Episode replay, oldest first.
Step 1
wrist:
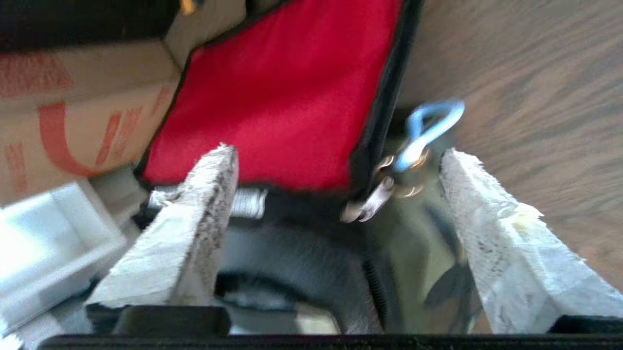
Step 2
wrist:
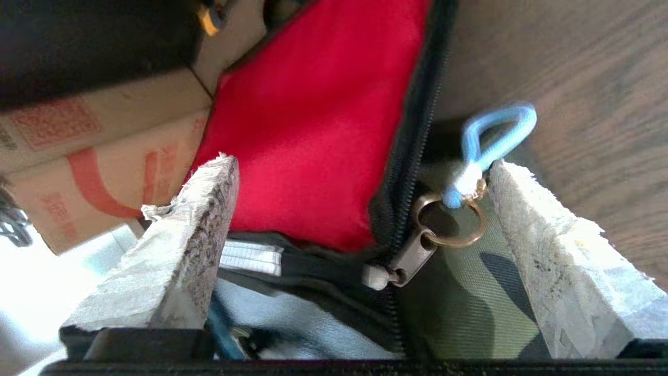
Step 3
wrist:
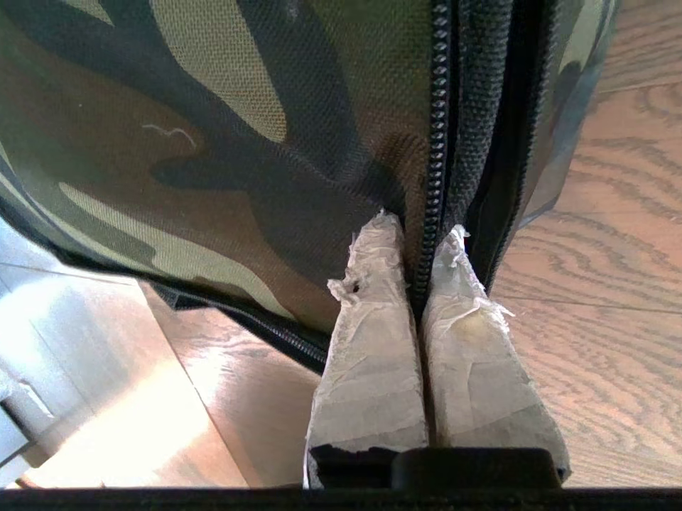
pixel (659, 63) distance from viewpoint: 8 inches
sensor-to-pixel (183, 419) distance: 32 inches
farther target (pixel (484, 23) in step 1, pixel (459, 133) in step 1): pixel (459, 133) in step 1
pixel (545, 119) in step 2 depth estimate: 8 inches
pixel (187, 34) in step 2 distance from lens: 15 inches
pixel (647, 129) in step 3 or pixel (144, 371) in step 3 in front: pixel (647, 129) in step 3
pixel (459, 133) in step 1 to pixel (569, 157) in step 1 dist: 3 inches
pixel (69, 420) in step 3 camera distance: 53 inches
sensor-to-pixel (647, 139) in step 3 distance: 9 inches
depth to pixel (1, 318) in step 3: 48 inches
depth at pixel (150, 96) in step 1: 17 inches
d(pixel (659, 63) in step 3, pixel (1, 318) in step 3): 57 inches
